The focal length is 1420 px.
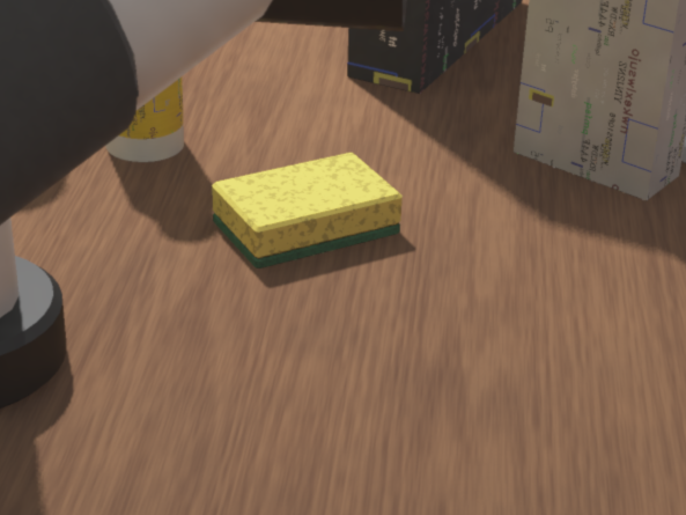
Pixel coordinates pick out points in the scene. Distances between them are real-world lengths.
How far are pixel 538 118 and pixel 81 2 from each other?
1.908 ft

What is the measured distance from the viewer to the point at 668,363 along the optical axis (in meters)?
0.685

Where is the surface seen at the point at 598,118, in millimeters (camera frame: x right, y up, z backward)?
(149, 81, -823)

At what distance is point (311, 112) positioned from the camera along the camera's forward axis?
0.913 m

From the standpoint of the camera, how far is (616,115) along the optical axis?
0.814 metres

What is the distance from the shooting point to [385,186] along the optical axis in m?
0.777

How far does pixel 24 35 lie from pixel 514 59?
2.425 ft

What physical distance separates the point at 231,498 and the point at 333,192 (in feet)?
0.745

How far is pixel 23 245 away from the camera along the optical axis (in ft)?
2.496

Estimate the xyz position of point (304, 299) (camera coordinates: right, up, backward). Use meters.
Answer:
(-0.019, -0.021, -0.724)

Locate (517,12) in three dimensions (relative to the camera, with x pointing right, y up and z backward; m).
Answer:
(0.133, 0.186, -1.075)

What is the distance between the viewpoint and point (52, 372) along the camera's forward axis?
654 millimetres

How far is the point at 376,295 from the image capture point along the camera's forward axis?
2.392 ft

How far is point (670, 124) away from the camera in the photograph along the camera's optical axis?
812 mm

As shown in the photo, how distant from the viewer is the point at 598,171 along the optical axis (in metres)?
0.838
